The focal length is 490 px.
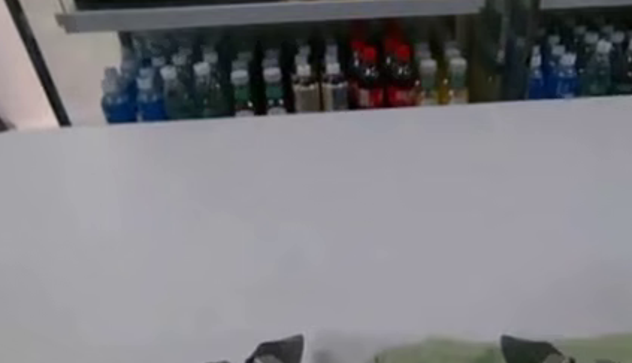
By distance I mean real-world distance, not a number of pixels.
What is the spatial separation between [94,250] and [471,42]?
111.0 centimetres

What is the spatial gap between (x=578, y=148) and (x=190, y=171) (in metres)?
0.293

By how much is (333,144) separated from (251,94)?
32.48 inches

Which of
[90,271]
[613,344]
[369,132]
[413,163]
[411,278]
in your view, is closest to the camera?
[613,344]

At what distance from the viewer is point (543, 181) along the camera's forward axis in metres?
0.326

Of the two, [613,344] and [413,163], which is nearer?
[613,344]

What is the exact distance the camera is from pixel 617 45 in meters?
1.134

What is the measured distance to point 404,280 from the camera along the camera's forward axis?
0.263 meters

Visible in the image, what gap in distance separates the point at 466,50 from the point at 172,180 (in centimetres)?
102.3

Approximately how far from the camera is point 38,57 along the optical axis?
1060 millimetres

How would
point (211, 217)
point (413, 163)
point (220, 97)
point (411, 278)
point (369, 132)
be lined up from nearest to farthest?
1. point (411, 278)
2. point (211, 217)
3. point (413, 163)
4. point (369, 132)
5. point (220, 97)

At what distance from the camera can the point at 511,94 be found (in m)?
1.057

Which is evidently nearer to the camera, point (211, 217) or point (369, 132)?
point (211, 217)

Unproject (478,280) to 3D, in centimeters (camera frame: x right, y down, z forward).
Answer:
(8.8, 5.3, 25.7)

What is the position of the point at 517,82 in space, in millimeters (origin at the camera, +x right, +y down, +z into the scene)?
(440, -215, 1052)

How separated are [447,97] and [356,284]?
0.988m

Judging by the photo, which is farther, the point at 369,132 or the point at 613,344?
the point at 369,132

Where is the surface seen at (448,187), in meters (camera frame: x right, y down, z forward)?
(0.091, 0.004, 0.332)

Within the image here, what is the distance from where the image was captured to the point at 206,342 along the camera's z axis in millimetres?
242

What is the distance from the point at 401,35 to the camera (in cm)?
122.3

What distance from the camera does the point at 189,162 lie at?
0.389 metres

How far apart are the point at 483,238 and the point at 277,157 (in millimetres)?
170

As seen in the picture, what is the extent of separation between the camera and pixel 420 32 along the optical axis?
1279 mm
